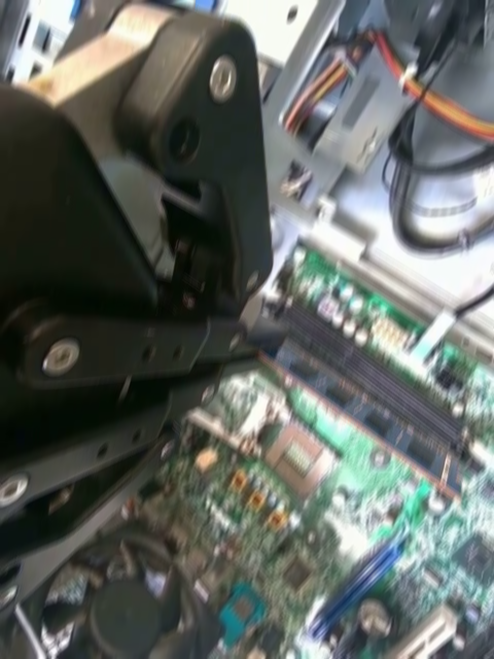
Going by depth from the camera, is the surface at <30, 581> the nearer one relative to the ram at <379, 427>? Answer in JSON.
{"answer": true}
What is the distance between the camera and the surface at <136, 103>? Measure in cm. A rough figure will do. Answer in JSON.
{"answer_cm": 6}
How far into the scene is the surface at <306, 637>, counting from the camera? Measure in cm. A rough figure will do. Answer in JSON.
{"answer_cm": 27}
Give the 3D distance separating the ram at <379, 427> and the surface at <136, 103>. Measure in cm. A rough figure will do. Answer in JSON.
{"answer_cm": 12}
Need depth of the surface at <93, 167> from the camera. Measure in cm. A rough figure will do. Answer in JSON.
{"answer_cm": 6}
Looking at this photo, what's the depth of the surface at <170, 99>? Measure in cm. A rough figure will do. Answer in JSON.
{"answer_cm": 6}
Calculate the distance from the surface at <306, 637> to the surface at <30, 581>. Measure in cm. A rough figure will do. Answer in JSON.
{"answer_cm": 26}
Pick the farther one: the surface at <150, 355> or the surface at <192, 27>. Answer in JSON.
{"answer": "surface at <150, 355>"}
